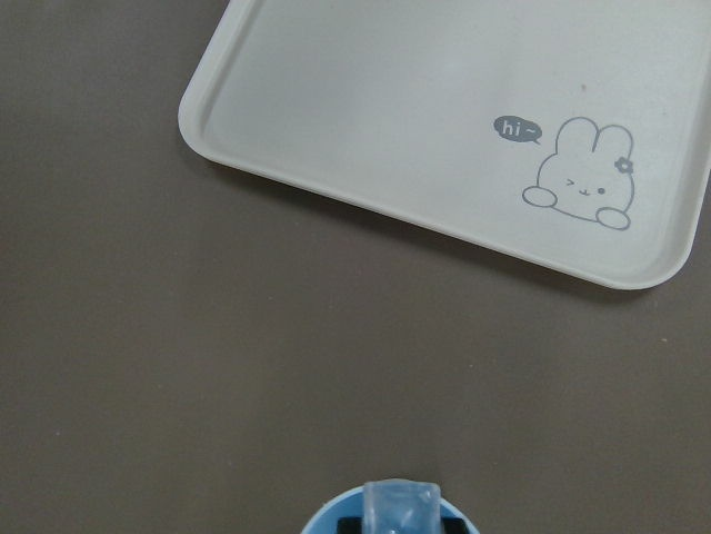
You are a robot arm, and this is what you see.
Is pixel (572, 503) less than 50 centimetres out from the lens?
Yes
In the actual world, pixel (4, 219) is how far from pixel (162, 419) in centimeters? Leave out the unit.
17.2
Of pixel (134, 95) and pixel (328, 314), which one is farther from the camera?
pixel (134, 95)
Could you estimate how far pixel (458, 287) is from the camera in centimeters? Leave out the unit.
28.9
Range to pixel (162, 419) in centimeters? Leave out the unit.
28.8
